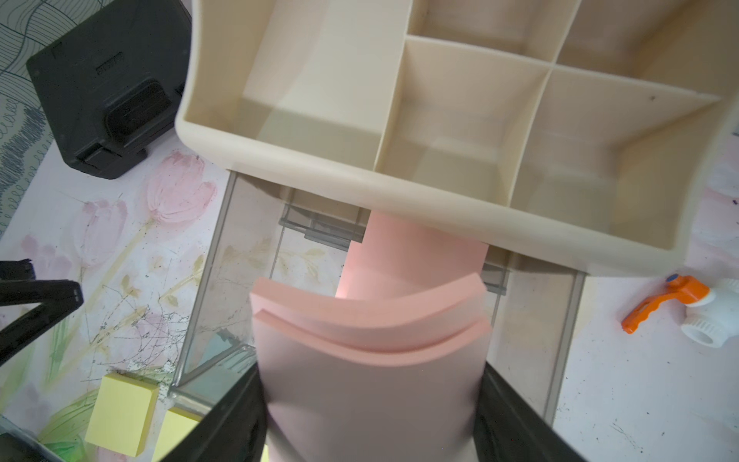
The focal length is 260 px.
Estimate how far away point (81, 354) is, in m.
0.368
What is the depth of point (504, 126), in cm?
12.0
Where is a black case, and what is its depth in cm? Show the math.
Position in the image: (109, 80)
Opposite edges: (82, 22), (160, 136)
Span in pixels = √((160 - 82)² + (136 - 22)²) = 138 px
True span ≈ 18.7 cm
Depth = focal length · true span / span in pixels = 260 · 18.7 / 138 = 35.2 cm
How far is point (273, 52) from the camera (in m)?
0.137
